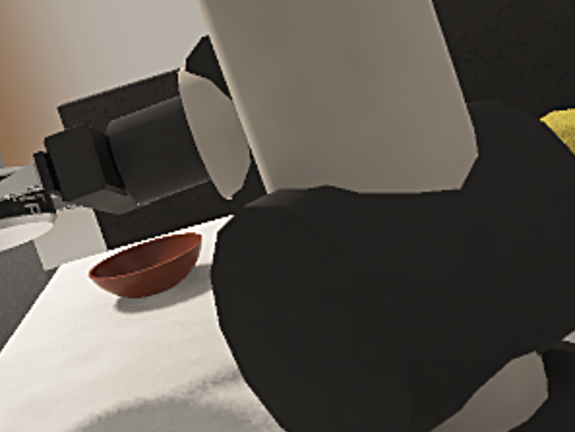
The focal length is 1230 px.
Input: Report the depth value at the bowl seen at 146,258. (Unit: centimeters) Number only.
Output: 97.3
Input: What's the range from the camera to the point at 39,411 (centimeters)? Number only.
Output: 74.2
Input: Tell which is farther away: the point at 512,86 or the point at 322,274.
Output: point at 512,86
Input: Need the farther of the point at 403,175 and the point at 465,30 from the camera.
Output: point at 465,30
